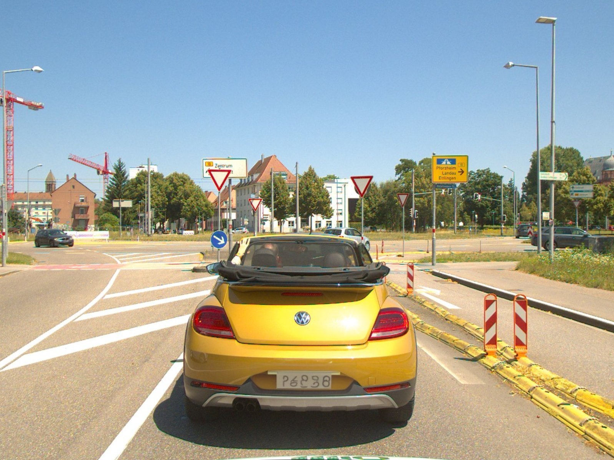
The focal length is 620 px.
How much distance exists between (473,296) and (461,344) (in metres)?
6.60

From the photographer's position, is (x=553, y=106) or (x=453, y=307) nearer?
(x=453, y=307)

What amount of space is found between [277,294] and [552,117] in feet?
61.6

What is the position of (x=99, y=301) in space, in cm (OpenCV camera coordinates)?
(-446, 148, 1335)

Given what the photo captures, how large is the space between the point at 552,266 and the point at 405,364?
50.5 feet

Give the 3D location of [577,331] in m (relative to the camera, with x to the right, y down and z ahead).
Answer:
(4.18, 1.48, 9.56)

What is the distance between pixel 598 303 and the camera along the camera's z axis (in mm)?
11875

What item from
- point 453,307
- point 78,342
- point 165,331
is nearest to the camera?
point 78,342

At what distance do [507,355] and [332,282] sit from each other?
12.3ft

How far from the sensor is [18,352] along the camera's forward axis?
7834 millimetres

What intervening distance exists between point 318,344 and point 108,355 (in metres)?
4.13

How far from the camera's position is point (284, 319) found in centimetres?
436

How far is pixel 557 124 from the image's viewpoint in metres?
21.0

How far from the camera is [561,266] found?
59.1 ft

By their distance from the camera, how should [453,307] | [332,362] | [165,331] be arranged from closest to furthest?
[332,362] < [165,331] < [453,307]

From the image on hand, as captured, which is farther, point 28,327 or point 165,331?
point 28,327

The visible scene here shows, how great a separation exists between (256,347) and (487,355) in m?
3.91

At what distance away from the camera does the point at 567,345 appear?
27.5 feet

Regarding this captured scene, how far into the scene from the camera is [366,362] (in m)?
4.17

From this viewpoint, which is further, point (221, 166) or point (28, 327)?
point (221, 166)

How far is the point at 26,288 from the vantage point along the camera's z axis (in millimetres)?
17564

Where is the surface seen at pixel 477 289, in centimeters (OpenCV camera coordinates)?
(443, 149, 1610)

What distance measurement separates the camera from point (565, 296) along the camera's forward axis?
43.2ft
